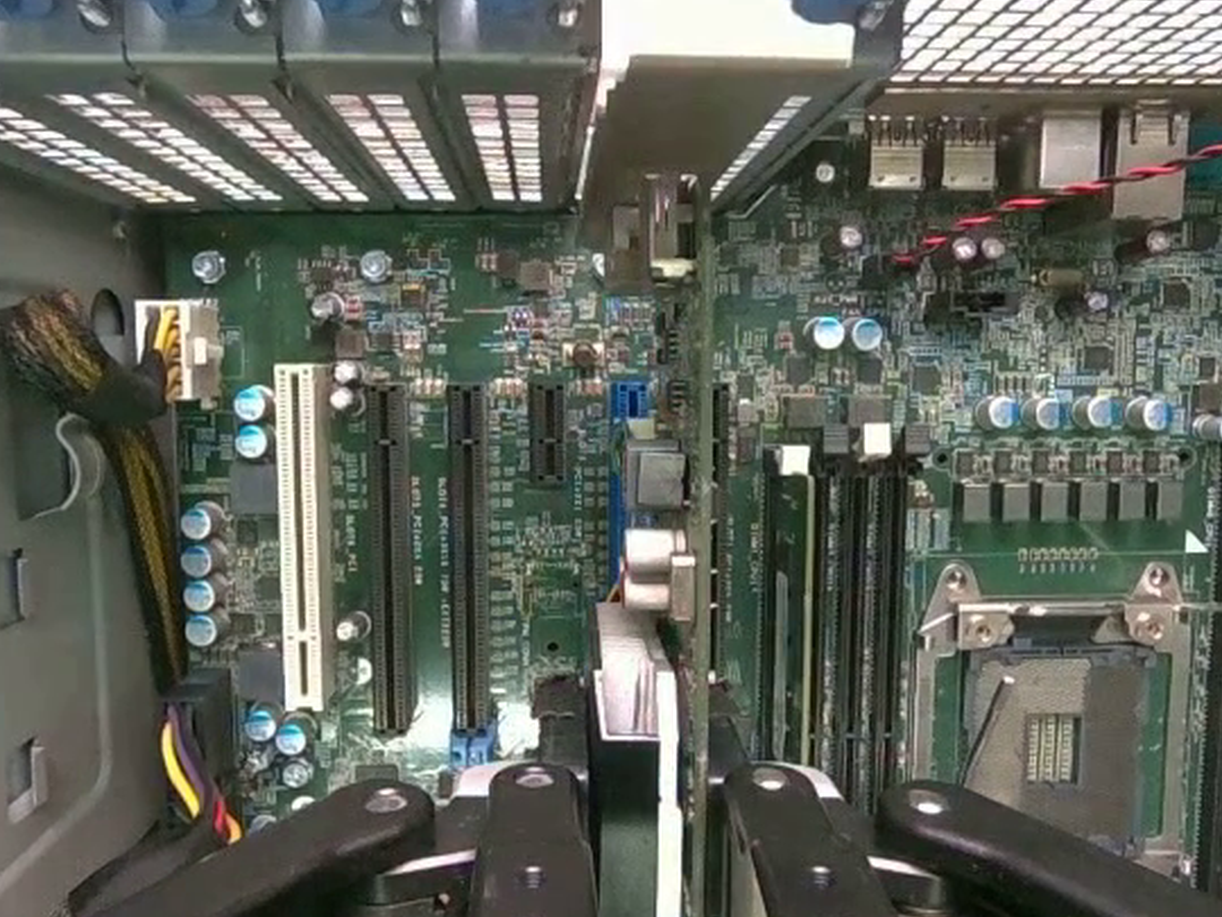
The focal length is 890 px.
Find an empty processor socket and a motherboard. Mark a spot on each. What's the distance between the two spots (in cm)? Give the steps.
Empty processor socket: pixel (1051, 723), depth ~ 24.0 cm
Motherboard: pixel (1037, 349), depth ~ 23.2 cm
Offset across the image ~ 10.1 cm
Depth offset = 24.0 - 23.2 = 0.8 cm
Straight-line distance = sqrt(offset across the image**2 + depth offset**2) = sqrt(10.1**2 + 0.8**2) = 10.1 cm
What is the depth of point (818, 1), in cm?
11.1
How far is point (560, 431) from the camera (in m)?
0.220
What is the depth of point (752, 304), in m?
0.229
